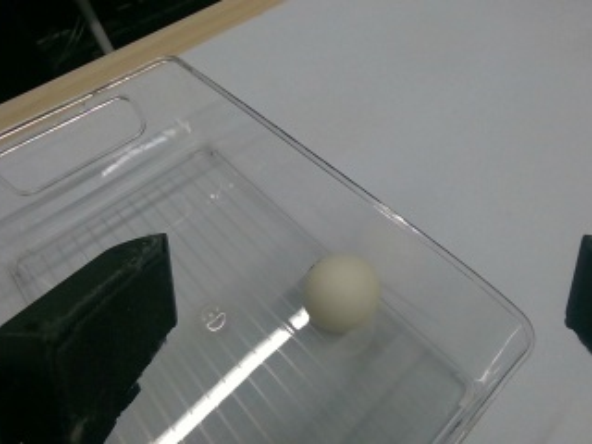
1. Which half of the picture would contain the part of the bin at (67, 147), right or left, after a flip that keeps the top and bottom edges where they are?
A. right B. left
A.
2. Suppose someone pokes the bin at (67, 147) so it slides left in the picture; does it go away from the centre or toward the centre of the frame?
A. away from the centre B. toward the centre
A.
